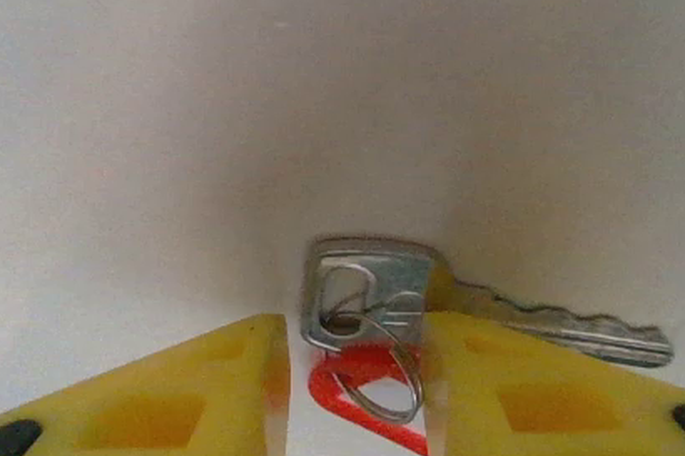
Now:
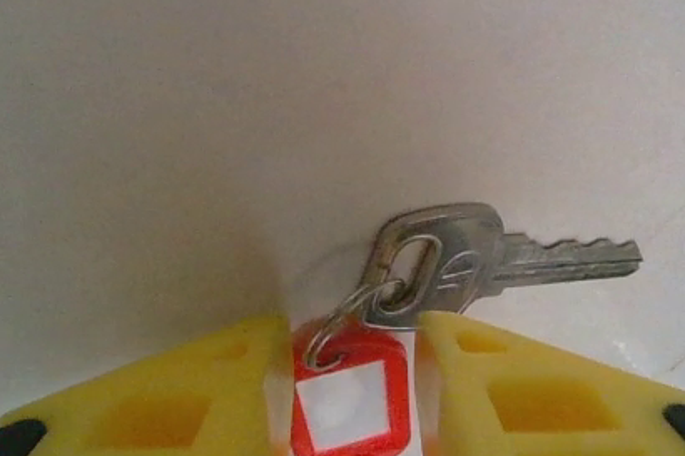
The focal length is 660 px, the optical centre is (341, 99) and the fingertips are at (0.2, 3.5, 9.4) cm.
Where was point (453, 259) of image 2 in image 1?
[394, 297]
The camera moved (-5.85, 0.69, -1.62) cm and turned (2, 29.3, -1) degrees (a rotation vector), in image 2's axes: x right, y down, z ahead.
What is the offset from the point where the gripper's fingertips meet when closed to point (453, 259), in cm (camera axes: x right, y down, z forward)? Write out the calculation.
In image 1: (394, 297)
Lens distortion: small
Without the rotation = (394, 297) rotated by (-2, -29.3, 1) degrees = (31, 342)
Shift in x = 31 - 453 = -422 px
Pixels from centre = 31 - 341 = -310 px
Depth = (focal length * move right - pixels from centre * move ahead) / shift = (660 * (-5.85) - (-310) * (-1.62)) / (-422) = (-3861 - 502.2) / (-422) = -4363.2 / (-422) = 10.3 cm
Right of the camera = (x - centre x) * depth / focal length = (453 - 341) * 10.3 / 660 = 1.7 cm
Down from the camera = (y - centre y) * depth / focal length = (259 - 99) * 10.3 / 660 = 2.5 cm
Offset = (right, down, depth) - fingertips = (1.7, 2.5, 10.3) - (0.2, 3.5, 9.4) = (1.5, -1.0, 0.9) cm
Is that point where the fingertips would close? maybe
